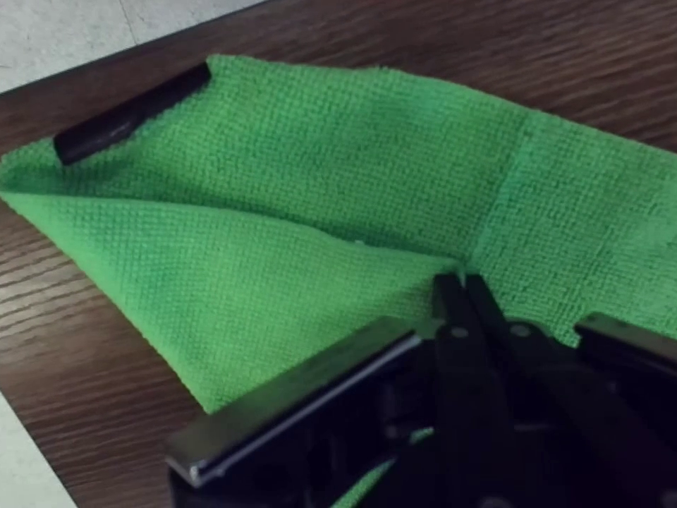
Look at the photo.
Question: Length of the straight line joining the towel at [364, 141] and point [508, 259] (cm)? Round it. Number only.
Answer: 6

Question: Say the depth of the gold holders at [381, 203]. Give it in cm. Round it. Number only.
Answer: not in the image

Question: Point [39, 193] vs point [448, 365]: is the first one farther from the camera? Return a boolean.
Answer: true

